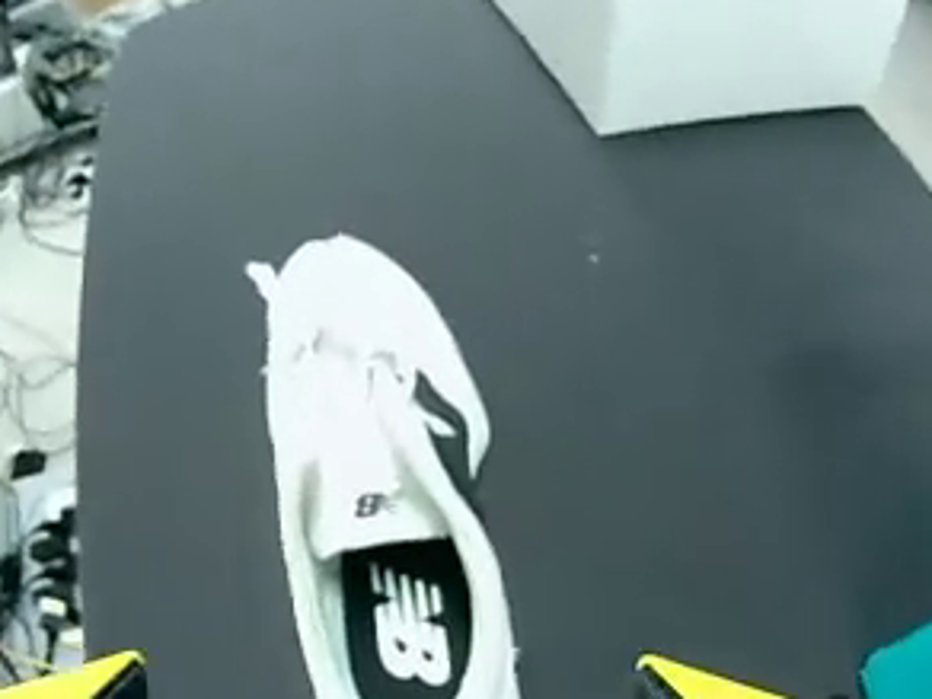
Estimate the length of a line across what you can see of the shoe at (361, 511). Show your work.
Actual size ~ 7.9 cm
Edges: (278, 522), (472, 498)
Size in the image = sqrt((472 - 278)**2 + (522 - 498)**2) = 195 px
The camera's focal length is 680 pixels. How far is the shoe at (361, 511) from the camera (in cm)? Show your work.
Distance from the camera = focal length * actual size / size in the image = 680 * 7.9 / 195 = 27.5 cm
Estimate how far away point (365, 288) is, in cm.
34.9
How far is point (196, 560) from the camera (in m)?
0.357
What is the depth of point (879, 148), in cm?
45.1
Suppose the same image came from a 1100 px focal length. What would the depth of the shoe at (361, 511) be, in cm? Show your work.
Distance from the camera = focal length * actual size / size in the image = 1100 * 7.9 / 195 = 44.6 cm
